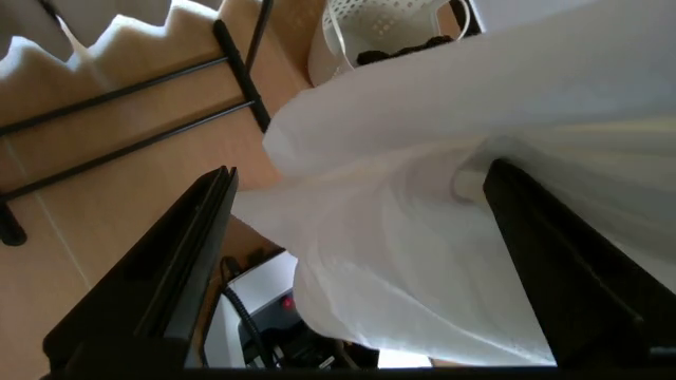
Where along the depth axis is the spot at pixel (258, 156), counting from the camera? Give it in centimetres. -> The depth is 116 centimetres.
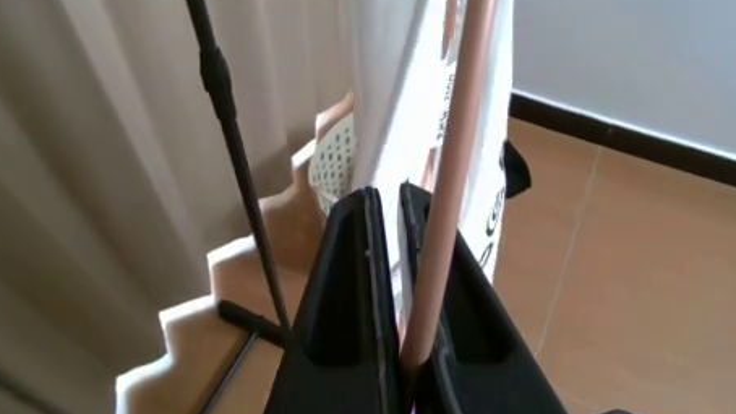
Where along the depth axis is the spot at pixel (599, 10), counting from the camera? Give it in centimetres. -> The depth is 142 centimetres.
